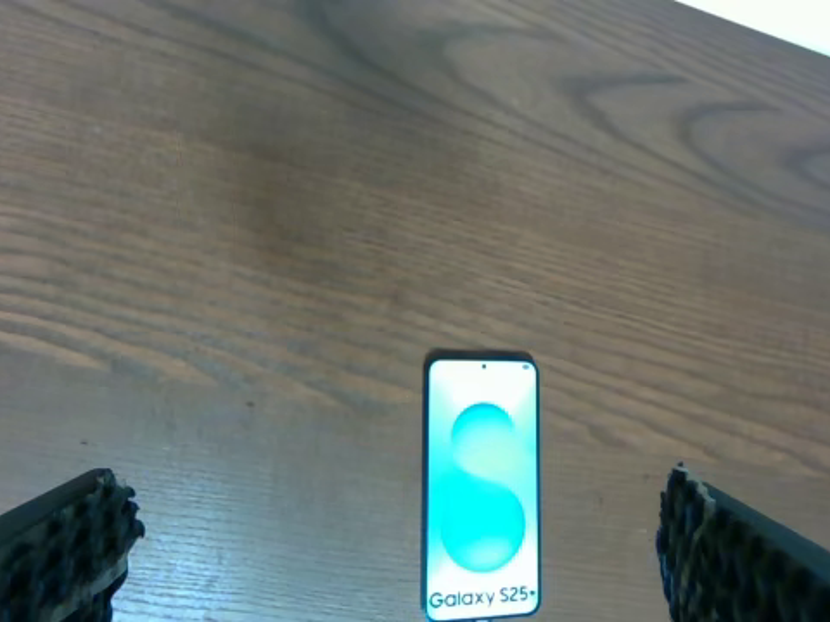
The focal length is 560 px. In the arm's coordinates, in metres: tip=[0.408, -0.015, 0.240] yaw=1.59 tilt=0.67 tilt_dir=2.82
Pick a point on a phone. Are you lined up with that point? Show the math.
Phone: pixel (479, 481)
Going straight down, the gripper lands at: (292, 434)
Gap right in the picture: about 0.115 m
Gap up in the picture: about -0.027 m
Picture right, in the arm's axes = (cos(yaw), sin(yaw)) = (cos(1.59), sin(1.59)) = (-0.019, 1.000)
Picture up, in the arm's axes = (-sin(yaw), cos(yaw)) = (-1.000, -0.019)
Move = gap right * picture right + gap up * picture up = 0.115 * (-0.019, 1.000) + (-0.027) * (-1.000, -0.019) = (0.025, 0.116) m
Goal = tip + move = (0.408, -0.015) + (0.025, 0.116) = (0.433, 0.101) m
Length of the move = sqrt(0.025^2 + 0.116^2) = 0.119 m
Lined up (within 0.02 m)? 0.119 >= 0.02, so no
